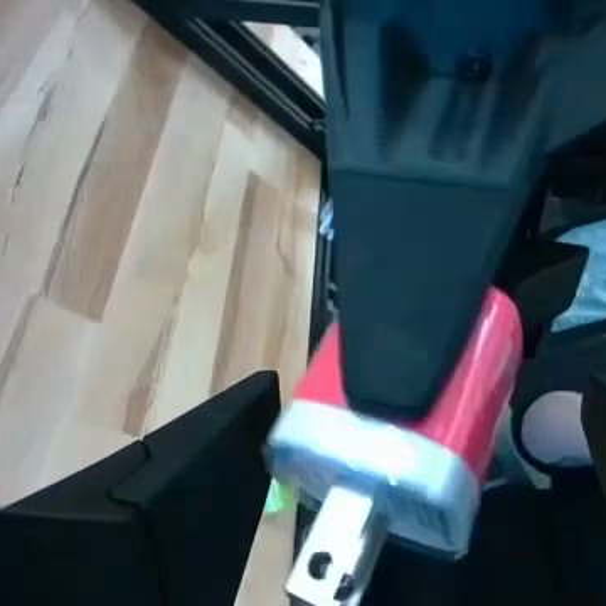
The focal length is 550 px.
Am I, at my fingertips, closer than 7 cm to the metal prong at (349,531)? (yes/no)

yes

